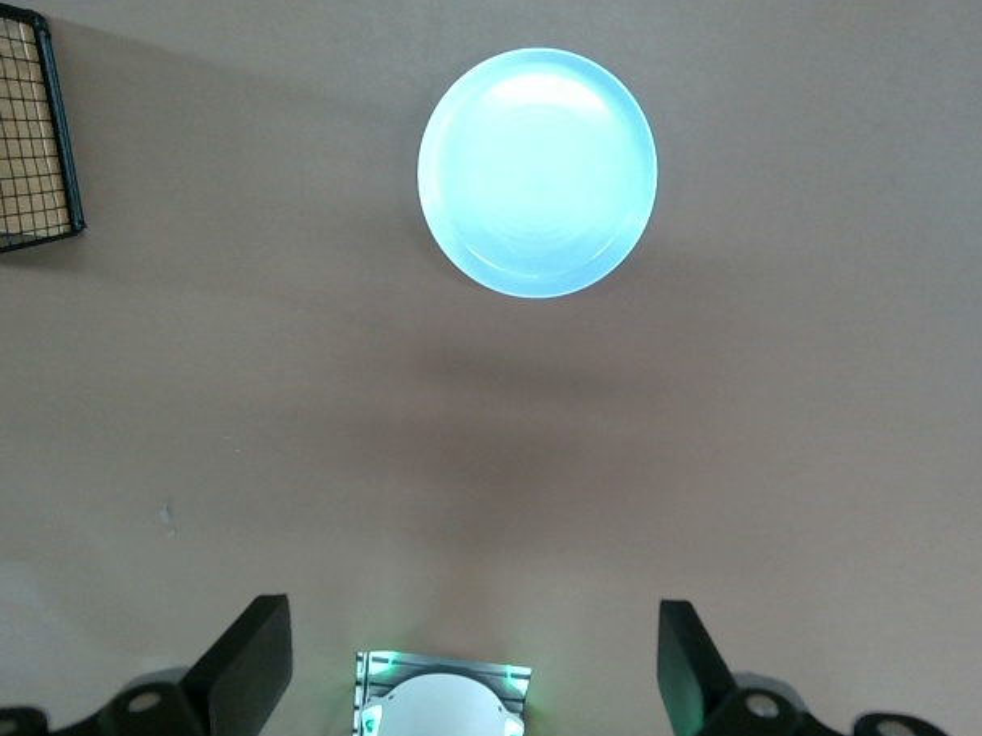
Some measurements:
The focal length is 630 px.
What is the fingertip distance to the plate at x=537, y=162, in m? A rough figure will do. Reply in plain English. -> The gap between the jaw tips and the plate at x=537, y=162 is about 0.41 metres.
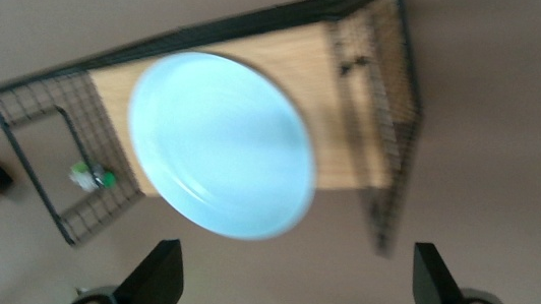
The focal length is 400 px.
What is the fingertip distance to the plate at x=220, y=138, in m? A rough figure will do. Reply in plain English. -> The gap between the jaw tips and the plate at x=220, y=138 is about 0.18 metres.
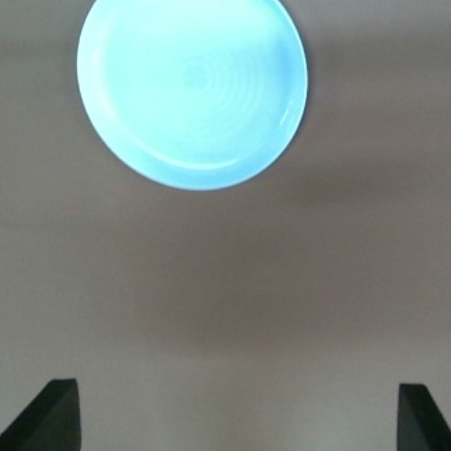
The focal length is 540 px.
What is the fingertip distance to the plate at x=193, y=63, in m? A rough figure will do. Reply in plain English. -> The gap between the jaw tips and the plate at x=193, y=63 is about 0.33 metres.
